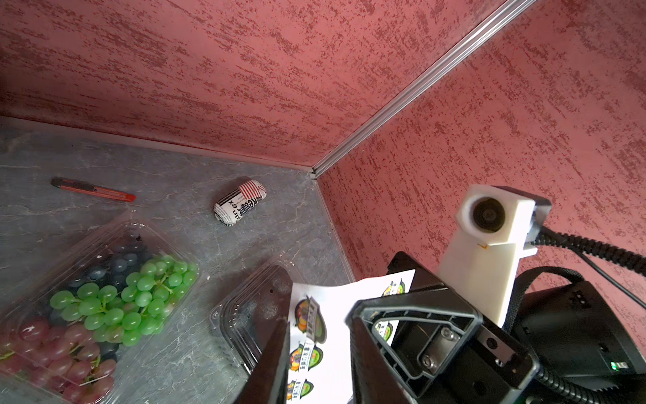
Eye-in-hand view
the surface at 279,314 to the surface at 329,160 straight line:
614 mm.
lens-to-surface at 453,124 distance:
666 mm.
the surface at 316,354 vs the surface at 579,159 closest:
The surface at 316,354.
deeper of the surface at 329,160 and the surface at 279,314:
The surface at 329,160.
